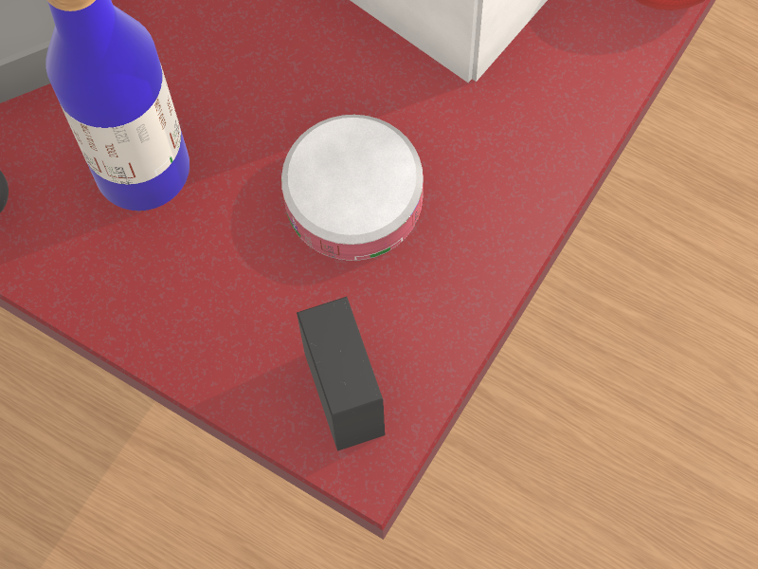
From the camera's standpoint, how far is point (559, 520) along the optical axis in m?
1.582

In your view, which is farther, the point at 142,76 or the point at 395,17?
the point at 395,17

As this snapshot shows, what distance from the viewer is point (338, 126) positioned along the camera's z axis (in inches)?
37.08

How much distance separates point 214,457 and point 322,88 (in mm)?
704

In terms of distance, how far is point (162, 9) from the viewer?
1013mm

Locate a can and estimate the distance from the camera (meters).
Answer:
[352,187], 0.928 meters

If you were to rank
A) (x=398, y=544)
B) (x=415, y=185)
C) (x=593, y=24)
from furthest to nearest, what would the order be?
1. (x=398, y=544)
2. (x=593, y=24)
3. (x=415, y=185)

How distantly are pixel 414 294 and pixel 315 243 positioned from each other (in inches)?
2.64

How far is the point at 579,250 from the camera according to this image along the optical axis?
5.526 feet

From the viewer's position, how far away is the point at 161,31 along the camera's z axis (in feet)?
3.303

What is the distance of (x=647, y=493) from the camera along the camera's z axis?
62.59 inches

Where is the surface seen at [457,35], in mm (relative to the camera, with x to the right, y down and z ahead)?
(48, -151, 947)

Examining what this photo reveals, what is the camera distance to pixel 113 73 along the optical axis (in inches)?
32.21

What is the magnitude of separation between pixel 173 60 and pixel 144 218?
0.364 ft

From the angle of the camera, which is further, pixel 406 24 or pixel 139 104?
pixel 406 24

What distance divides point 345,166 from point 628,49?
20.7 cm

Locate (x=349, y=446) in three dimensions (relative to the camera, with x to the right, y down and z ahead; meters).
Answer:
(-0.017, 0.094, 0.905)

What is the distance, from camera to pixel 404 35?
3.277ft
